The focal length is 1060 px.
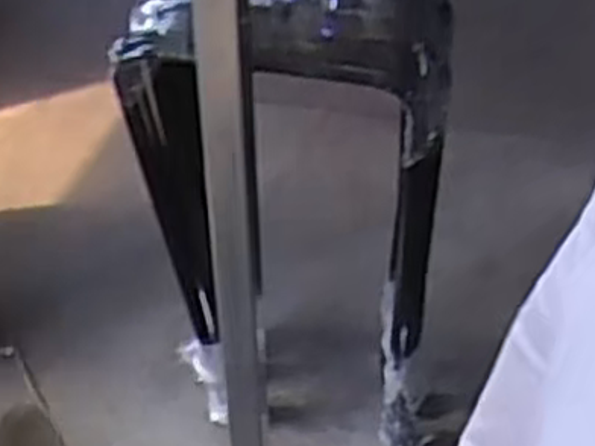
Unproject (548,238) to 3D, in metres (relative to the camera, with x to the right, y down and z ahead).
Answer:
(0.537, 0.037, 2.305)

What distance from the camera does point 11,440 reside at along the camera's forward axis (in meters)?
0.265

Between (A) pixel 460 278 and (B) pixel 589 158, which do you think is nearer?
(A) pixel 460 278

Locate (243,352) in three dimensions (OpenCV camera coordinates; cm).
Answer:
(-7.3, 17.4, 141.2)

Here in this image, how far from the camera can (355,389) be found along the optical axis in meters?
1.811

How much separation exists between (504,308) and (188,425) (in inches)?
28.87

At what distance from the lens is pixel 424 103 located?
42.83 inches

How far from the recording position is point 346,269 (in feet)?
6.560

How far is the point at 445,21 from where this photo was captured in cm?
117.4

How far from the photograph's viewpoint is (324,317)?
1904 millimetres

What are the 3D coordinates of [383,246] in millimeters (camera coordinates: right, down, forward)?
(161, 46, 2015)

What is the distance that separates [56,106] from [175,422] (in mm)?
993

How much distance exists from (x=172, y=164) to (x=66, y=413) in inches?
22.50

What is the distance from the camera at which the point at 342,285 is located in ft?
6.438

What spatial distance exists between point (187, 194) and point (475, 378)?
65.0 cm

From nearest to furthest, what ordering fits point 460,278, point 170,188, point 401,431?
point 170,188 < point 401,431 < point 460,278

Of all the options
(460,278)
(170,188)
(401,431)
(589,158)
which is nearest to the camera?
(170,188)

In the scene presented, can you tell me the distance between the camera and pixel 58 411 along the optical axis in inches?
67.50

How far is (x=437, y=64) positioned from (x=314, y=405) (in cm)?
84.9

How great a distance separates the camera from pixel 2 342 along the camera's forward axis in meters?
1.965

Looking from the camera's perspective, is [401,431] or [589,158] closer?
[401,431]

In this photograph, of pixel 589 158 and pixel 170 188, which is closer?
pixel 170 188

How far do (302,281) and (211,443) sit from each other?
0.371m
